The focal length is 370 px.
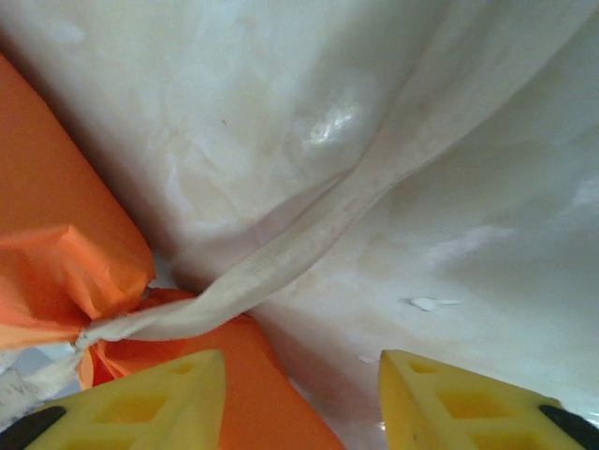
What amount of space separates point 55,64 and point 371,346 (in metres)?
0.16

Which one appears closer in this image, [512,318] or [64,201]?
[512,318]

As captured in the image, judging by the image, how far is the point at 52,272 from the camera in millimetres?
134

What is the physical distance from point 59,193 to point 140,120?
0.129 ft

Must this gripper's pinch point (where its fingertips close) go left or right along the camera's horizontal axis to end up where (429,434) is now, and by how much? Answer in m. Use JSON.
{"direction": "right", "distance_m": 0.021}

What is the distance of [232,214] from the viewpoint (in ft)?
0.46

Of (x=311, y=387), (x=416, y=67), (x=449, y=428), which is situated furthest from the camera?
(x=311, y=387)

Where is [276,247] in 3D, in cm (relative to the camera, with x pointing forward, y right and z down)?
(12.5, -0.8, 0.6)

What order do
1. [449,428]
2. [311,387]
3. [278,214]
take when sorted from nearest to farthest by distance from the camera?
1. [449,428]
2. [278,214]
3. [311,387]

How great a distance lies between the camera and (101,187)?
15.2 centimetres

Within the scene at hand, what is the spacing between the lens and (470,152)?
0.09 meters

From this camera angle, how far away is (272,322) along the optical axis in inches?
6.96

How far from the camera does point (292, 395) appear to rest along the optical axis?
162 mm

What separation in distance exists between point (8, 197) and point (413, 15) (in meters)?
0.13

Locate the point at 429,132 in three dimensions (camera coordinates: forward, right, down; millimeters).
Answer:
(86, 30, -23)

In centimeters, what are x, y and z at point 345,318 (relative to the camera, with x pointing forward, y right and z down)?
(14.8, 1.9, 3.6)

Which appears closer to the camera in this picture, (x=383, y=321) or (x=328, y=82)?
(x=328, y=82)

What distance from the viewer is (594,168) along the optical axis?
7.5cm

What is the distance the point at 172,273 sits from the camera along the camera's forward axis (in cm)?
19.3

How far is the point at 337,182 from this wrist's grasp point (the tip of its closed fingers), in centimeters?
5.2

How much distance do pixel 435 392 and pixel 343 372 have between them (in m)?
0.11

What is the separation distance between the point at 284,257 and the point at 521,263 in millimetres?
69

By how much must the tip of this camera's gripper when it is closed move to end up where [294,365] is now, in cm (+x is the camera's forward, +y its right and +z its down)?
(10.2, -0.3, 3.7)

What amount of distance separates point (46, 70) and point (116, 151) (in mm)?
37

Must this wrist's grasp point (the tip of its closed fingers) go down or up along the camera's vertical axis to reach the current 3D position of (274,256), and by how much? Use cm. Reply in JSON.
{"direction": "up", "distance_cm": 2.6}

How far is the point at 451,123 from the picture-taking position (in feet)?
0.27

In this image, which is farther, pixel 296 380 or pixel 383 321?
pixel 296 380
